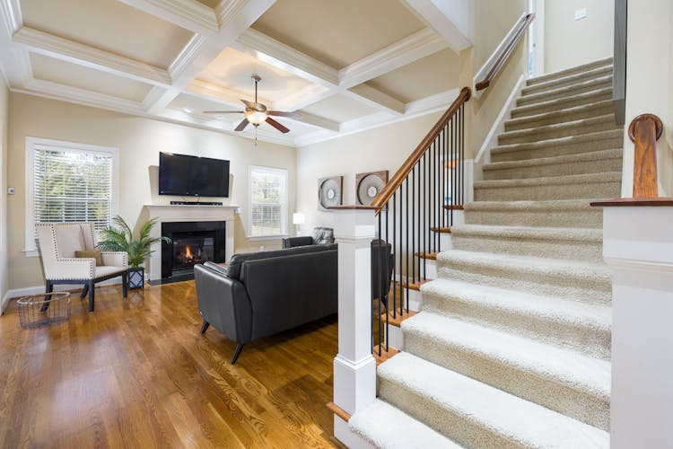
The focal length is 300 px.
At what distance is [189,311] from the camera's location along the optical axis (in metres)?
3.67

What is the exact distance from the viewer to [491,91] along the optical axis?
123 inches

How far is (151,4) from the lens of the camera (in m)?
2.50

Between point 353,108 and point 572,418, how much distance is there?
16.3ft

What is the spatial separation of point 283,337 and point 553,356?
2.21 m

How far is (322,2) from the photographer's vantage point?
272 cm

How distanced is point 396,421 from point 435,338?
470mm

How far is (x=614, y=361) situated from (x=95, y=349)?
137 inches

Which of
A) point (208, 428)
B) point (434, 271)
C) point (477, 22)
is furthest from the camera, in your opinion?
point (477, 22)

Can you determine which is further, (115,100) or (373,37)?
(115,100)

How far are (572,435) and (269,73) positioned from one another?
4.41 m

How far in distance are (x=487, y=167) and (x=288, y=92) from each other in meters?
3.21

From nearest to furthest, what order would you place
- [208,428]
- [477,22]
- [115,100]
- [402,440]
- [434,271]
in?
[402,440]
[208,428]
[434,271]
[477,22]
[115,100]

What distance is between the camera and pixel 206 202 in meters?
5.89

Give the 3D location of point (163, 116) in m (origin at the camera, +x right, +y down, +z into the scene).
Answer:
(-3.03, -1.90, 5.29)

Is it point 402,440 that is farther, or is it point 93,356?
point 93,356

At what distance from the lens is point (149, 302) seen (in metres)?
4.02

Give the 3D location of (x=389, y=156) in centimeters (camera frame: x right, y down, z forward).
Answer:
(96, -122, 544)

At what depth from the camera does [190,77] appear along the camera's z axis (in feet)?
12.4

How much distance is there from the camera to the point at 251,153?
6.52 metres

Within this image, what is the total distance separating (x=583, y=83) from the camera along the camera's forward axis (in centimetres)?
316

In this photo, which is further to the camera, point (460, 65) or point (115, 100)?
point (115, 100)

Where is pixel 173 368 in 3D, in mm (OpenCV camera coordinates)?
(-1255, 1109, 2320)
